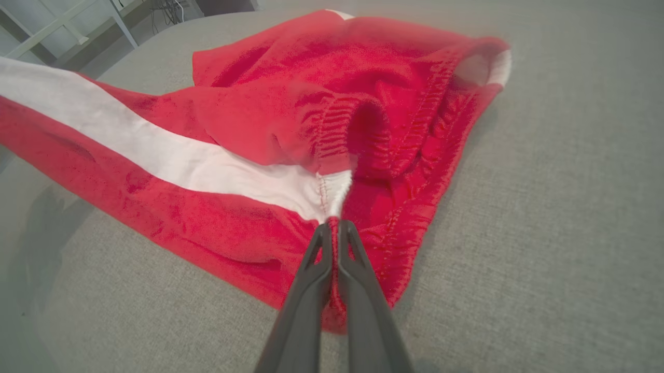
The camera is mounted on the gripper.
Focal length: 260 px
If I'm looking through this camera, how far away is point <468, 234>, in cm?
About 12.6 centimetres
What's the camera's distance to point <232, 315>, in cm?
About 14.0 centimetres
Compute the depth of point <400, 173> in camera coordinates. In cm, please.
About 14.4 centimetres
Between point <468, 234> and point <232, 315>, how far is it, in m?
About 0.131 metres
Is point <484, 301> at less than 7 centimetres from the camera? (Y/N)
N
